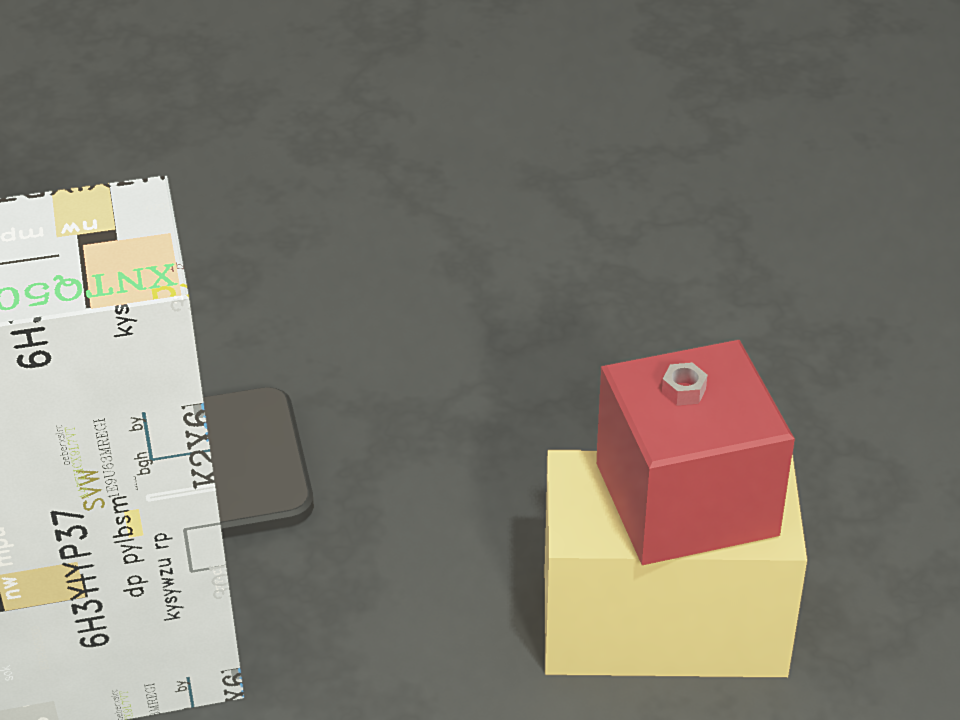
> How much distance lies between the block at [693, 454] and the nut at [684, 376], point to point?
Approximately 3.3 centimetres.
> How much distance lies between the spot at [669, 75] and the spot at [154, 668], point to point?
Approximately 44.1 centimetres.
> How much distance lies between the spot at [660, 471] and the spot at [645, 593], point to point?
Approximately 6.3 centimetres.
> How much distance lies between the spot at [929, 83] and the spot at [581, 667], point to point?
Approximately 40.9 centimetres.
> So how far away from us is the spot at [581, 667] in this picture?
Approximately 69.9 centimetres.
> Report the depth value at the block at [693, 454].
Approximately 62.7 centimetres.
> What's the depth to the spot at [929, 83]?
Approximately 97.0 centimetres.
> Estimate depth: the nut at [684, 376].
Approximately 64.8 centimetres.
